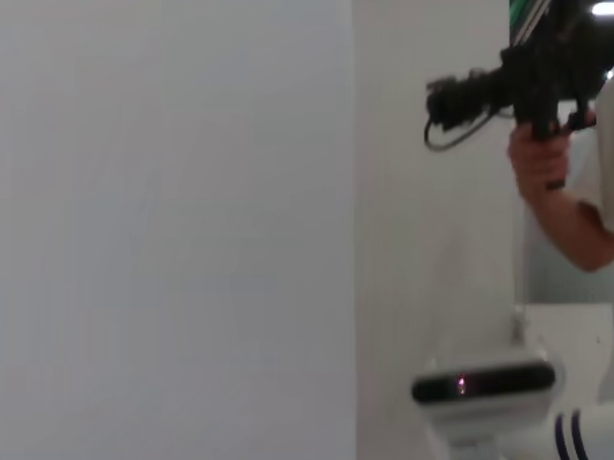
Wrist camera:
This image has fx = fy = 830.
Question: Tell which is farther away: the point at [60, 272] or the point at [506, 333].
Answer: point at [506, 333]

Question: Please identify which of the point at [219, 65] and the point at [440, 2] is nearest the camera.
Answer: point at [219, 65]

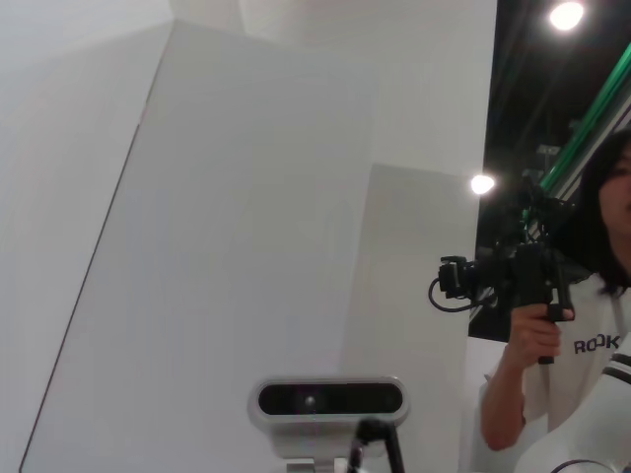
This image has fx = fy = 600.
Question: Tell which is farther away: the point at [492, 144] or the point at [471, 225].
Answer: point at [492, 144]

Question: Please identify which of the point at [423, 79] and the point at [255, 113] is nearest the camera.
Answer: point at [255, 113]

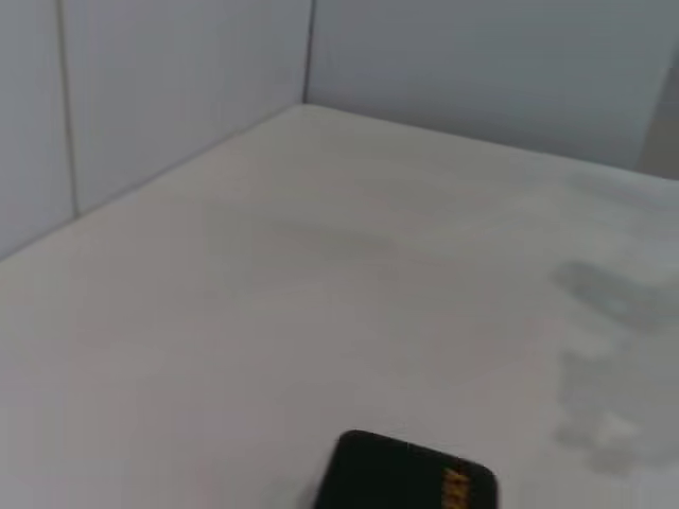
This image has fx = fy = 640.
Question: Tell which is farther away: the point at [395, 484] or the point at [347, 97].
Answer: point at [347, 97]

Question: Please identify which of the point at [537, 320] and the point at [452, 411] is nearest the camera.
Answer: point at [452, 411]

